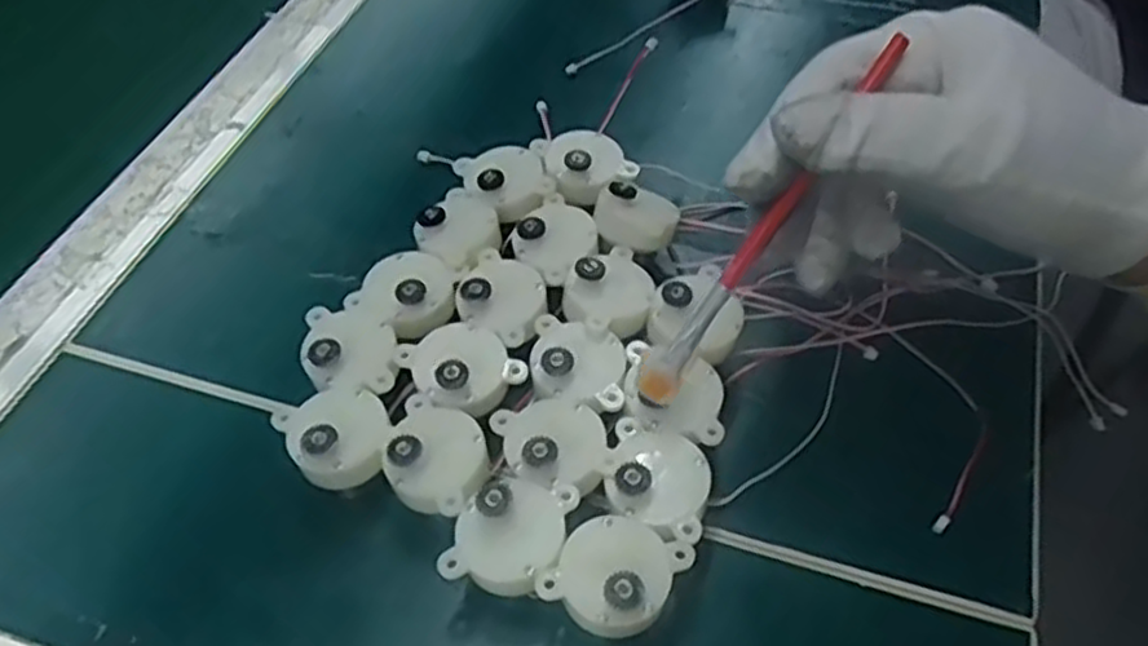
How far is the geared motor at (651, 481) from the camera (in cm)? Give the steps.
Edge pixels: (605, 468), (709, 495)
Physical size ≈ 3.4 cm
Apparent size = √((709 - 605)² + (495 - 468)²) = 107 px
Focal length ≈ 890 px
Depth = focal length × physical size / apparent size = 890 × 3.4 / 107 = 28.3 cm
